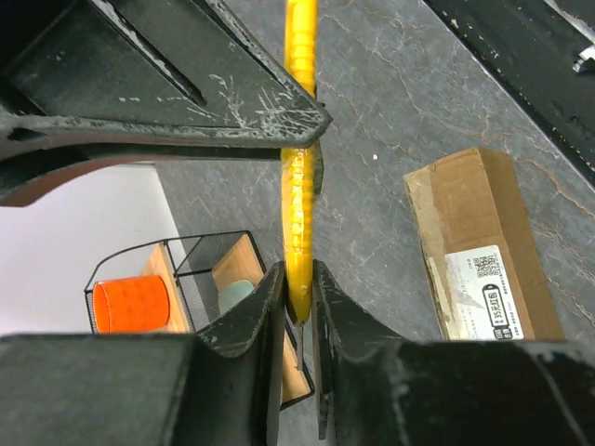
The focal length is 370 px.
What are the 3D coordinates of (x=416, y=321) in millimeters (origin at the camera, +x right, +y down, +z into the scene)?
(135, 114, 429)

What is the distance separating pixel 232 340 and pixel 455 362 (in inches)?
1.89

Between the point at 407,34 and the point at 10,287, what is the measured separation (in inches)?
31.06

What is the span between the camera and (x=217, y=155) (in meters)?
0.134

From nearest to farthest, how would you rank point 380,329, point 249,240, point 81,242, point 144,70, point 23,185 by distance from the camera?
point 380,329
point 144,70
point 23,185
point 249,240
point 81,242

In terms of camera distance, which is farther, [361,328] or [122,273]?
[122,273]

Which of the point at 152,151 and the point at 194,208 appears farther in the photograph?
the point at 194,208

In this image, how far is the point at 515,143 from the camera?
0.340 meters

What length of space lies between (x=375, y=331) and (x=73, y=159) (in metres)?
0.120

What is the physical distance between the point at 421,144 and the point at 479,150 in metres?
0.117

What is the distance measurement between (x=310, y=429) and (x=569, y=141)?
0.533m

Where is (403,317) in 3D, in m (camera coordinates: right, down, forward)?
(0.122, 0.114, 0.443)

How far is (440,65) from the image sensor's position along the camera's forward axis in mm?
388

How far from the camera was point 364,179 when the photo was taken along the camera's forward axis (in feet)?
1.545

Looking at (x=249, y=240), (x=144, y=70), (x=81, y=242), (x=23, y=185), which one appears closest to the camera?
(x=144, y=70)

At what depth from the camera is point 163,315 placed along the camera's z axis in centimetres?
53.6

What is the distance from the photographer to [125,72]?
101 millimetres

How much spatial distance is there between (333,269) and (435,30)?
0.321m

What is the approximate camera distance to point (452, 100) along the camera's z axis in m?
0.381

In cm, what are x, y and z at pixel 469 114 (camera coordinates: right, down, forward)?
(17.0, -11.2, 36.9)

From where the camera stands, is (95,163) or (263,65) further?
(95,163)

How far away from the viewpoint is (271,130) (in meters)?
0.106

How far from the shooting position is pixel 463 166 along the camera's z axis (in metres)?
0.305
